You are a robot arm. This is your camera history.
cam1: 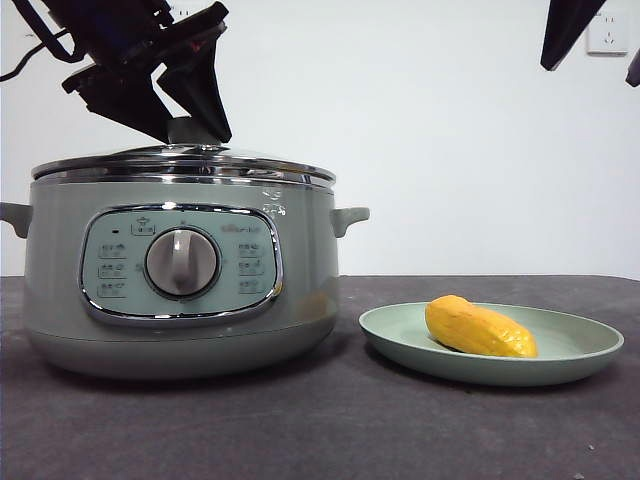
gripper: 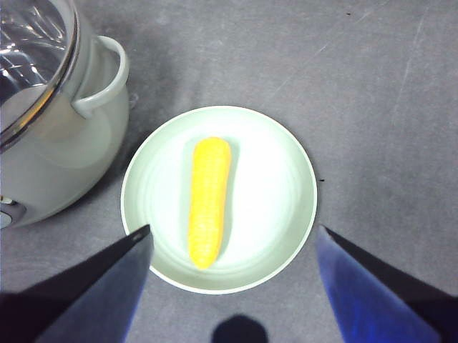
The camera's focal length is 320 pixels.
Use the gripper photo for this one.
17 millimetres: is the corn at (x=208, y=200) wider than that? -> yes
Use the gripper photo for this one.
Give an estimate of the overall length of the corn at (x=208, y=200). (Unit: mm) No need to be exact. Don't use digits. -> one hundred thirty-two millimetres
